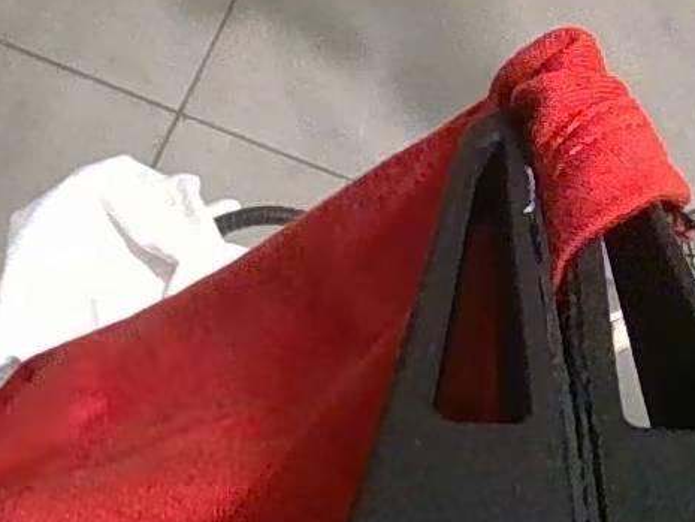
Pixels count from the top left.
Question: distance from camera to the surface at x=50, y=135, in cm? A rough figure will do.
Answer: It's 119 cm away.

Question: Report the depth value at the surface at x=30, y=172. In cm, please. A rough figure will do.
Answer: 116 cm from the camera.

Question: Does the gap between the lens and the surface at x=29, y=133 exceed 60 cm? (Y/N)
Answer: Y

